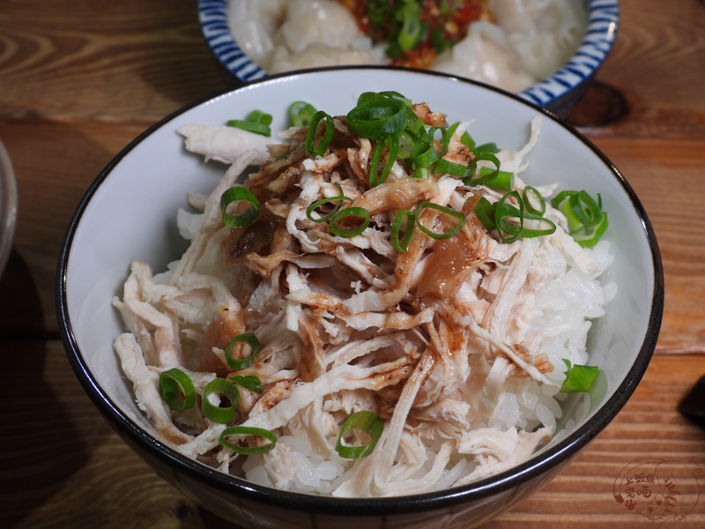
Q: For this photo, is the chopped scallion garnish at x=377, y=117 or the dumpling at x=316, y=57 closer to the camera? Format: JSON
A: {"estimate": "chopped scallion garnish"}
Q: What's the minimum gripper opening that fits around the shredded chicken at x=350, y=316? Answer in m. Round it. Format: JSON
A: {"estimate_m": 0.09}
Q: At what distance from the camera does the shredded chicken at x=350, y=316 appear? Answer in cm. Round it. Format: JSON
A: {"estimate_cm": 19}
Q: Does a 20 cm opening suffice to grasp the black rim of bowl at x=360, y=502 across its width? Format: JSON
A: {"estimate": true}
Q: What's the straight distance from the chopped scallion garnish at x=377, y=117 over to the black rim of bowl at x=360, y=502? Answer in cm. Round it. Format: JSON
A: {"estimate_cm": 8}
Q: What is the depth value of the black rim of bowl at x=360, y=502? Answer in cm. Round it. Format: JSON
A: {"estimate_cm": 17}
